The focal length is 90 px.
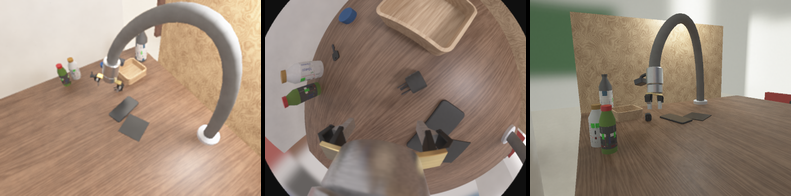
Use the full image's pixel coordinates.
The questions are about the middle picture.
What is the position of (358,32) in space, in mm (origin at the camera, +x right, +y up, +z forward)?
(-80, 140, 143)

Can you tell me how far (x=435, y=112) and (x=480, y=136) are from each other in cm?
19.7

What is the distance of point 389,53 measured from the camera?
0.149m

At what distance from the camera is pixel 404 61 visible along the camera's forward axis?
0.492 ft

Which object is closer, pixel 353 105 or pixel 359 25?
pixel 359 25

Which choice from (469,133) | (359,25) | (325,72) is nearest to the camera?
(359,25)

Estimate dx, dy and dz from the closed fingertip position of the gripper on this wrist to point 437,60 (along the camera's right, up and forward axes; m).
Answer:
(0.090, 0.103, 0.018)

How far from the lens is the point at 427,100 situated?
0.165 metres

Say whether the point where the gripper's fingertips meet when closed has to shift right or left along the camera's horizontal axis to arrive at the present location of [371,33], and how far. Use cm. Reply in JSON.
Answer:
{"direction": "left", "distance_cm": 3.2}

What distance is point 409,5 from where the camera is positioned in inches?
4.14

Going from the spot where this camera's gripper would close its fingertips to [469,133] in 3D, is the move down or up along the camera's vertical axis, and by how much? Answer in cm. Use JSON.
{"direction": "down", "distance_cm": 5.9}

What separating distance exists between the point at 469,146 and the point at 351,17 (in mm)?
465

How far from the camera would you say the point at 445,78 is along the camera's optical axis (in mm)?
145

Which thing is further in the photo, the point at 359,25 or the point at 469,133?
the point at 469,133

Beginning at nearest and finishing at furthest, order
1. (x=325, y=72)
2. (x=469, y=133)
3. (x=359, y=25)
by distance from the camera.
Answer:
(x=359, y=25), (x=469, y=133), (x=325, y=72)

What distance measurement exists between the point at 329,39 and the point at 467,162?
2.081 ft

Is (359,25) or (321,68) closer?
(359,25)

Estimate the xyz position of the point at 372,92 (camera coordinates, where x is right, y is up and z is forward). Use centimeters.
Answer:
(-4.8, 1.1, 18.2)

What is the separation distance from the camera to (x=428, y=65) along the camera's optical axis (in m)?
0.144

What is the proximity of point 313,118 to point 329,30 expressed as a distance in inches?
14.88

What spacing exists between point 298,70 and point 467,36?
36.8 cm

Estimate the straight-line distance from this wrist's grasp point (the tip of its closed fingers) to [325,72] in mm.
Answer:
225

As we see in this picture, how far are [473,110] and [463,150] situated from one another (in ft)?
0.472

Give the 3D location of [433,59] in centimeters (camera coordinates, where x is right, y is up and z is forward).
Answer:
(6.7, 6.8, 13.8)

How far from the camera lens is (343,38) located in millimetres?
152

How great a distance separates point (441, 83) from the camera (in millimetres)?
149

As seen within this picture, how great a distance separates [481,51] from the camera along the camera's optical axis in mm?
105
